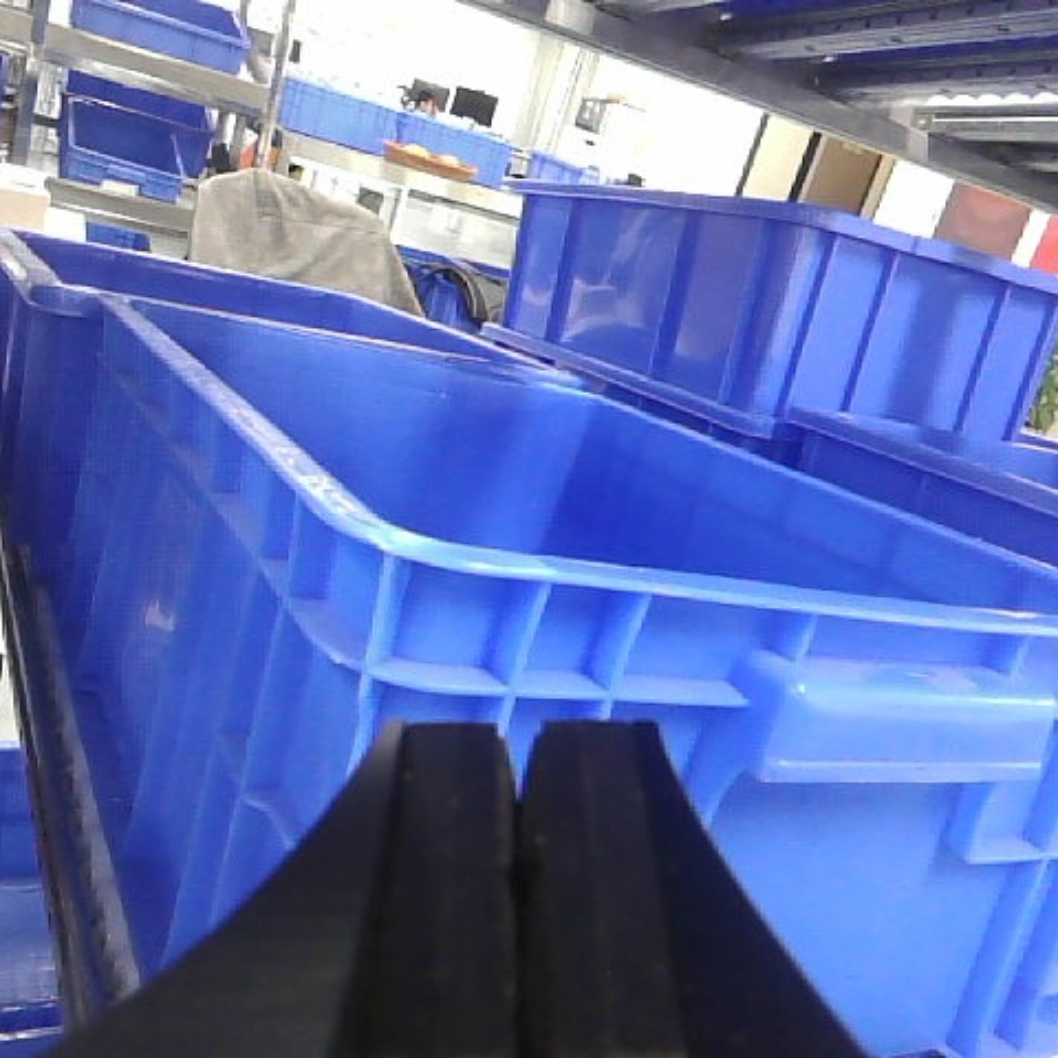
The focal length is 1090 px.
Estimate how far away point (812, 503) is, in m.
0.52
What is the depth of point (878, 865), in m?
0.33
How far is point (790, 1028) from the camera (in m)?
0.07
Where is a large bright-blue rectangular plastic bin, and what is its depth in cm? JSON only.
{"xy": [735, 309], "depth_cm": 85.2}
